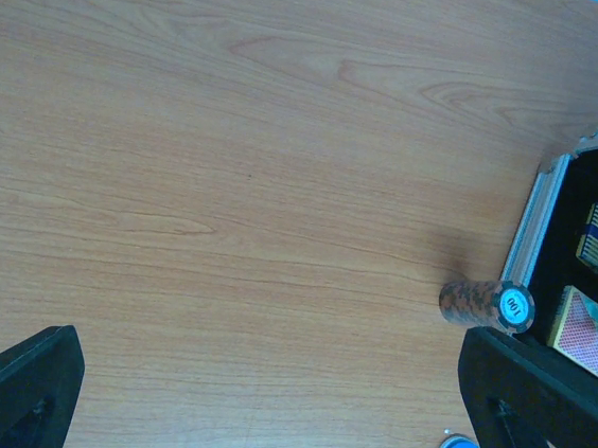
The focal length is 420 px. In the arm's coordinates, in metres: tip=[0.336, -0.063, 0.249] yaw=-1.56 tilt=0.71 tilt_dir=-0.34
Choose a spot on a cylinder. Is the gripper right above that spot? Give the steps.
Cylinder: pixel (500, 305)
Where the gripper would land: (181, 314)
Gap right in the image ≈ 0.233 m
Gap up in the image ≈ 0.006 m
Image right, in the arm's axes = (cos(yaw), sin(yaw)) = (cos(-1.56), sin(-1.56)) = (0.011, -1.000)
Image up, in the arm's axes = (-sin(yaw), cos(yaw)) = (1.000, 0.011)
Move = gap right * image right + gap up * image up = 0.233 * (0.011, -1.000) + 0.006 * (1.000, 0.011) = (0.009, -0.233) m
Target = tip + move = (0.336, -0.063) + (0.009, -0.233) = (0.345, -0.296) m
Distance to move = sqrt(0.009^2 + (-0.233)^2) = 0.233 m
Lined up (within 0.02 m)? 0.233 >= 0.02, so no
